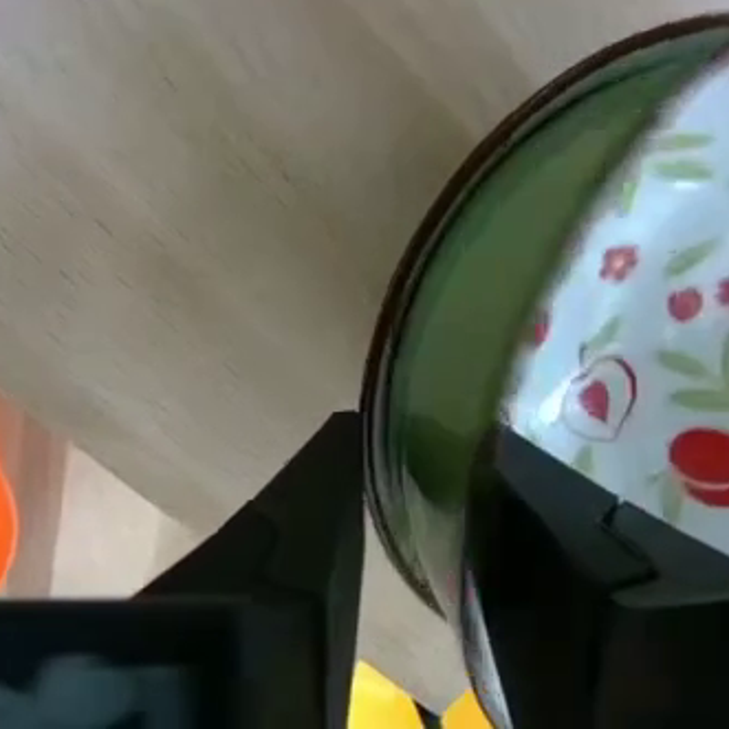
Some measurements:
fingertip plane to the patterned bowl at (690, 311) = 3.7 cm
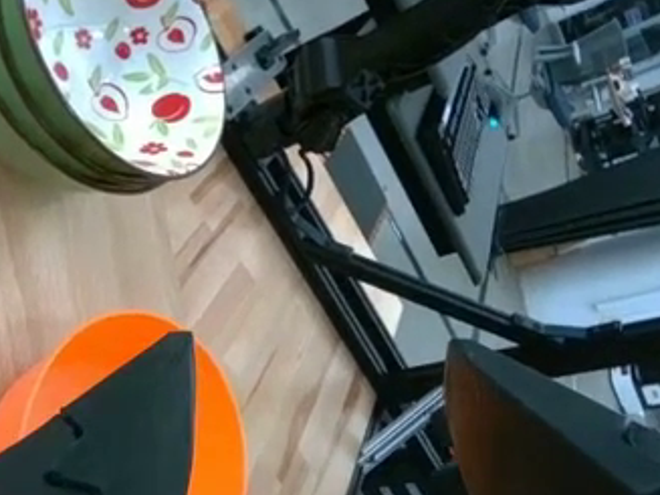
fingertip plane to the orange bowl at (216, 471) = 15.6 cm
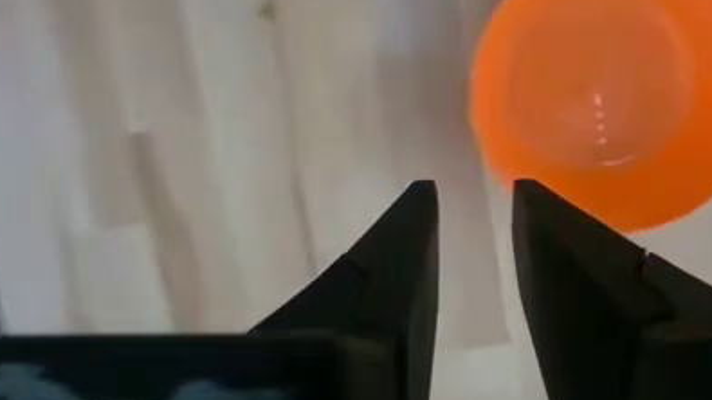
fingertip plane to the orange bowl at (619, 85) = 17.0 cm
